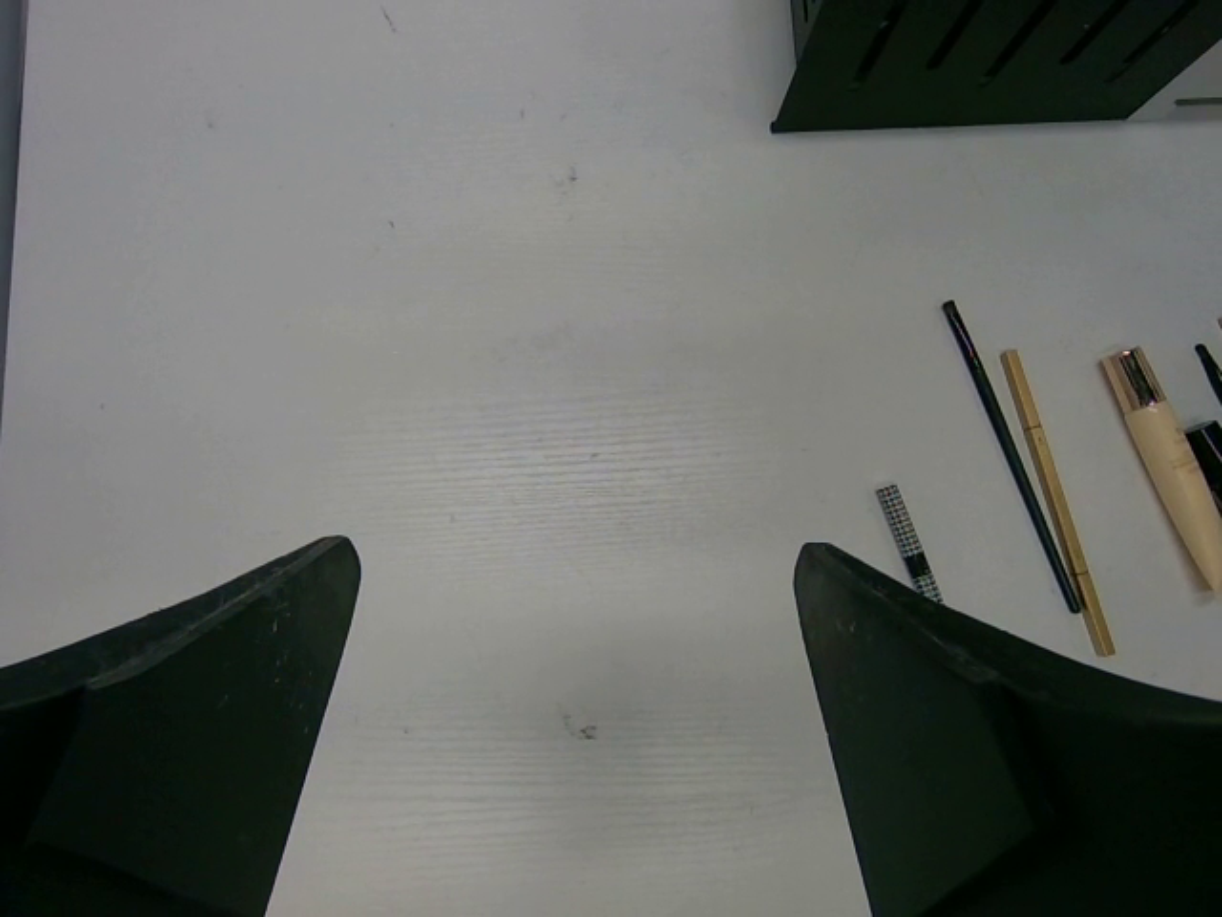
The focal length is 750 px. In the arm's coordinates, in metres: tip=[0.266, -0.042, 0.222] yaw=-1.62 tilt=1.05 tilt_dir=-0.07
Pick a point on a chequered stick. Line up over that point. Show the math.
Chequered stick: pixel (911, 541)
Where the gripper would land: (581, 581)
Offset right in the image ≈ 0.158 m
Offset up in the image ≈ 0.018 m
Image right, in the arm's axes = (cos(yaw), sin(yaw)) = (cos(-1.62), sin(-1.62)) = (-0.049, -0.999)
Image up, in the arm's axes = (-sin(yaw), cos(yaw)) = (0.999, -0.049)
Move = offset right × image right + offset up × image up = 0.158 × (-0.049, -0.999) + 0.018 × (0.999, -0.049) = (0.010, -0.159) m
New position = tip + move = (0.266, -0.042) + (0.010, -0.159) = (0.276, -0.201) m
Distance to move = √(0.010² + (-0.159)²) = 0.159 m
Lined up already (within 0.02 m)? 0.159 ≥ 0.02, so no
